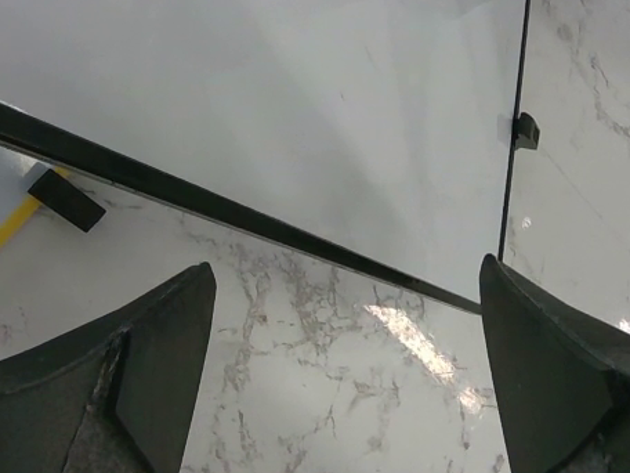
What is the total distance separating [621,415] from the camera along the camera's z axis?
6.9 centimetres

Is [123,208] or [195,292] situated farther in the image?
[123,208]

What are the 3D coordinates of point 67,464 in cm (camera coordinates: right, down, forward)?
(-3.4, 3.1, 7.7)

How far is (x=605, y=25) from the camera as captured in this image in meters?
0.370

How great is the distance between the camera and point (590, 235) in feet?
1.134

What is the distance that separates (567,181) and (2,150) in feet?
1.035

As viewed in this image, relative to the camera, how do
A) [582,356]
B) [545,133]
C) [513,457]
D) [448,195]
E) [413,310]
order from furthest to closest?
[545,133]
[413,310]
[448,195]
[513,457]
[582,356]

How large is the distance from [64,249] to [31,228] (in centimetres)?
1.7

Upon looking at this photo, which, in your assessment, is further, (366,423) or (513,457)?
(366,423)

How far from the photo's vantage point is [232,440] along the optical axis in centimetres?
26.9

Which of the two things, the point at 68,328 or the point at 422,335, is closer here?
the point at 68,328

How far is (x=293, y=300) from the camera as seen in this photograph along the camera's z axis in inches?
11.20

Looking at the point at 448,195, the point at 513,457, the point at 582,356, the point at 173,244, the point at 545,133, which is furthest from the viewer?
the point at 545,133

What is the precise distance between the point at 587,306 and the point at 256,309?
214 mm

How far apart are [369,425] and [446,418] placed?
0.153ft

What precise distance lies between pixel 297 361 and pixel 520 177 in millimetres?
179

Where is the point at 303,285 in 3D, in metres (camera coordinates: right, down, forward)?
(-0.006, 0.025, 0.287)

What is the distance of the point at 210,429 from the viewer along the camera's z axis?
10.51 inches

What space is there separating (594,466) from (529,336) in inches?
1.21

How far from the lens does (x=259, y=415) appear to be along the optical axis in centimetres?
27.4

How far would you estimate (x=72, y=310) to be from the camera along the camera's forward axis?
255 millimetres

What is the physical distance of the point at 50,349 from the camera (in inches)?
3.64

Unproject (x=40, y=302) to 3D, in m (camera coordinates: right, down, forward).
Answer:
(-0.123, 0.029, 0.251)
